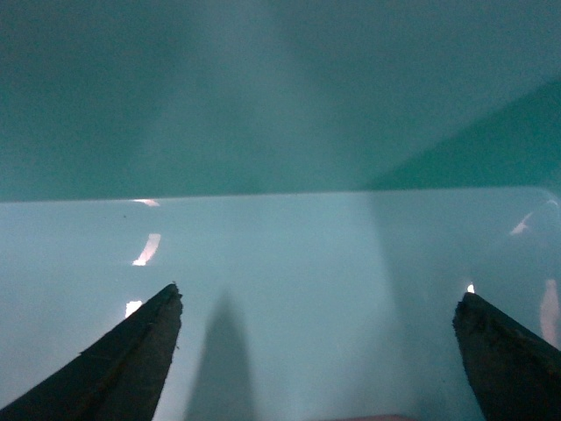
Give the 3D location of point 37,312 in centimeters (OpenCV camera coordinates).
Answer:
(-8.2, 3.1, 11.7)

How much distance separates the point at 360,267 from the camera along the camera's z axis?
12.1cm

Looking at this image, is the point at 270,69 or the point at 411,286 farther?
the point at 411,286

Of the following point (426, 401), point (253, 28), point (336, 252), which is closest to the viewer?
point (253, 28)

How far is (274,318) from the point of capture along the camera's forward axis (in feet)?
0.372

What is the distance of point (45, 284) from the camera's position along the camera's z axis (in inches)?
4.78

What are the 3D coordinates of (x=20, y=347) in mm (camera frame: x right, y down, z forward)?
(-84, 41, 112)

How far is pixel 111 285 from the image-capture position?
0.120 metres

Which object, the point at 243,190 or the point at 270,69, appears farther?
the point at 243,190

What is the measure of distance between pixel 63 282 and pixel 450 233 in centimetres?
13.7

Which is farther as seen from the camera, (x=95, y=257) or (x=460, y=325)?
(x=95, y=257)

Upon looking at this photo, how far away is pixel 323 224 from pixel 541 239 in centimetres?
7.8

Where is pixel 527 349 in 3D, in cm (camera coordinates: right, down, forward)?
(5.1, 2.8, 7.4)

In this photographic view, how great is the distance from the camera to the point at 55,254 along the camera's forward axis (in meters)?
0.126

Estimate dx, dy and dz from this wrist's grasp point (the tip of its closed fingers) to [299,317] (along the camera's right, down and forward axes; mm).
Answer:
(-4, 9, 12)

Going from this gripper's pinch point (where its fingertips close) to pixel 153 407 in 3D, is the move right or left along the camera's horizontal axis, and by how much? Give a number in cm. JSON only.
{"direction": "left", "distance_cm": 4.0}

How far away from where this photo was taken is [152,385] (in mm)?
83

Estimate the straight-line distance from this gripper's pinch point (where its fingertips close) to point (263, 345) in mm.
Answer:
24

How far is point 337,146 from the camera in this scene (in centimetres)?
11.5

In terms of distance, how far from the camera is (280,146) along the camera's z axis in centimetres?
11.5

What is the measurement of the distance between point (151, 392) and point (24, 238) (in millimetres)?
87

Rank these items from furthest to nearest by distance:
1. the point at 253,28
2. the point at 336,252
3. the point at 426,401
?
1. the point at 336,252
2. the point at 426,401
3. the point at 253,28

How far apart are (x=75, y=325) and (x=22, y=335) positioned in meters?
0.017

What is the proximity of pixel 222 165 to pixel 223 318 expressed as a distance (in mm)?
51

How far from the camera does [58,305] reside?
0.118 meters

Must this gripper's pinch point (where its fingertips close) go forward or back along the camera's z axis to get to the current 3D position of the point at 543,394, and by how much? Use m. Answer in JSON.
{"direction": "back", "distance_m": 0.032}

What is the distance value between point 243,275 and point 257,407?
4.0 cm
